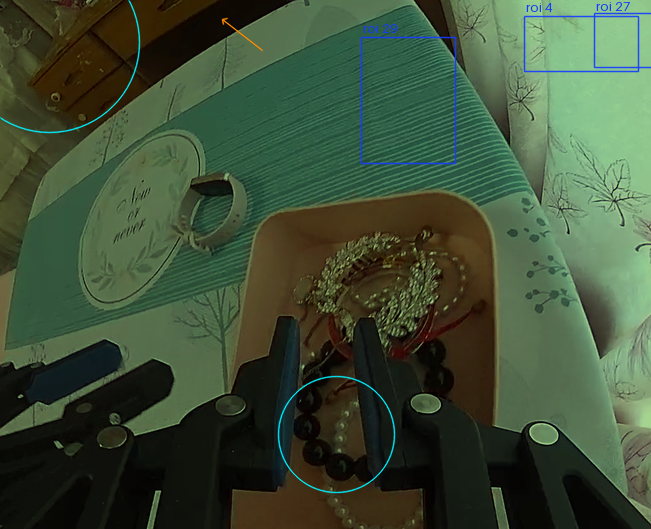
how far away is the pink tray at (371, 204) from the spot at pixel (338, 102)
Approx. 0.141 meters

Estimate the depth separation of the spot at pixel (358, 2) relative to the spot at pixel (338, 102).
Approx. 0.046 meters

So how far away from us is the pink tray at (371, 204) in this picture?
Approx. 0.194 meters

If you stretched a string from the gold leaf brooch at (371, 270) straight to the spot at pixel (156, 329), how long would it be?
Approx. 0.187 meters

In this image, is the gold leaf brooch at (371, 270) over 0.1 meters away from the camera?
Yep

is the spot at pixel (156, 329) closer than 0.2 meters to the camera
Nope

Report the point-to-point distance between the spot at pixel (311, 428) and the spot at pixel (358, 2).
Approx. 0.391 meters

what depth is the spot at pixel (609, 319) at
Approx. 0.418 meters

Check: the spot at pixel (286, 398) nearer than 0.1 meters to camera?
Yep

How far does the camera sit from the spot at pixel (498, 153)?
Approx. 0.218 meters

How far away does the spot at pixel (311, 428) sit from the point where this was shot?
Approx. 0.193 meters

